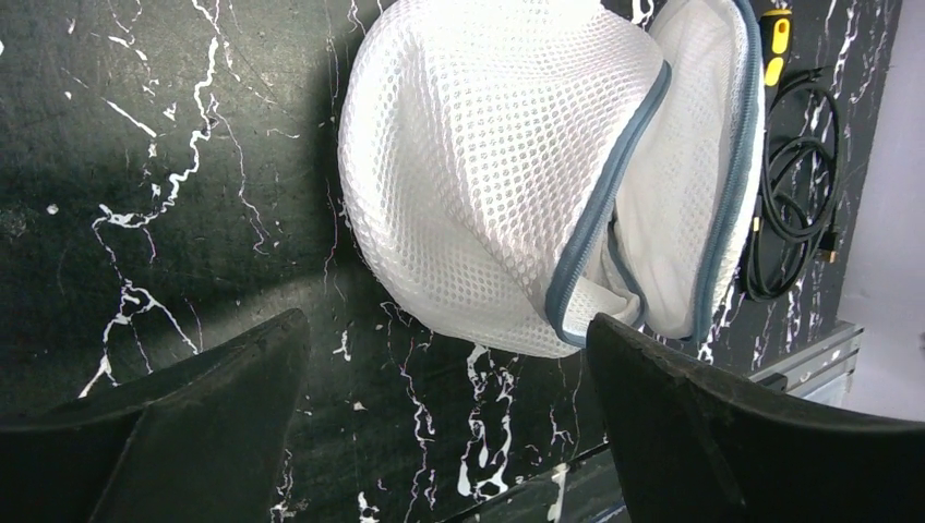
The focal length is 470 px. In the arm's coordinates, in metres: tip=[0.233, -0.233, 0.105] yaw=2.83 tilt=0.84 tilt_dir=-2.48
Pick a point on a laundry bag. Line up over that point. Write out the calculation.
Laundry bag: at (553, 130)
Going straight down, the gripper lands at: (347, 269)
Gap right in the picture ≈ 0.039 m
Gap up in the picture ≈ 0.061 m
Picture right, in the arm's axes = (cos(yaw), sin(yaw)) = (cos(2.83), sin(2.83)) = (-0.952, 0.307)
Picture up, in the arm's axes = (-sin(yaw), cos(yaw)) = (-0.307, -0.952)
Move = gap right × picture right + gap up × picture up = 0.039 × (-0.952, 0.307) + 0.061 × (-0.307, -0.952) = (-0.056, -0.046) m
Target = tip + move = (0.233, -0.233) + (-0.056, -0.046) = (0.177, -0.279) m
Length of the move = √((-0.056)² + (-0.046)²) = 0.072 m
Already lined up (within 0.02 m)? 0.072 ≥ 0.02, so no
